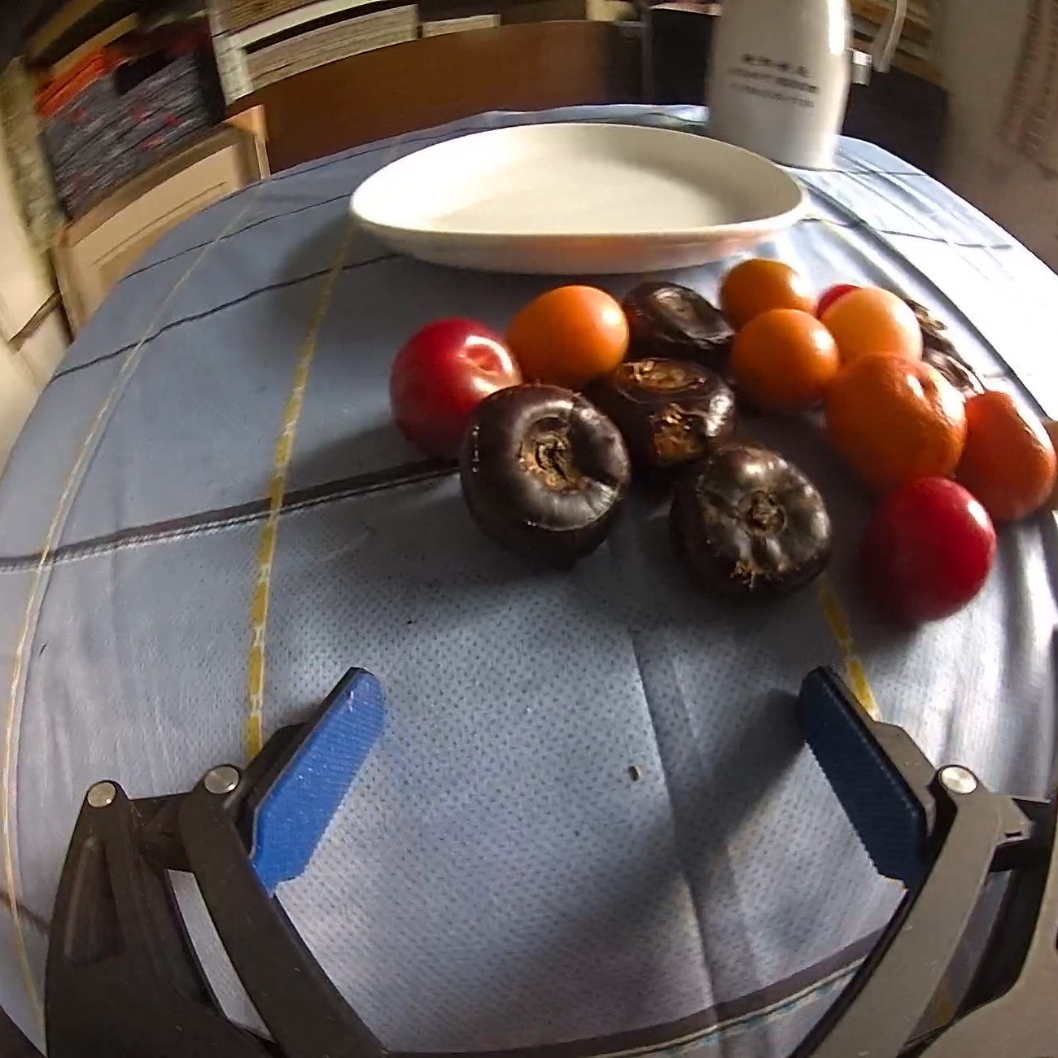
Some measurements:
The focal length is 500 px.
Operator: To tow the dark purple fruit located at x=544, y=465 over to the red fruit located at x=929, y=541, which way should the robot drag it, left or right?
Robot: right
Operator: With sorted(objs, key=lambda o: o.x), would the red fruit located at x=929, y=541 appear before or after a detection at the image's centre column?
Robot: after
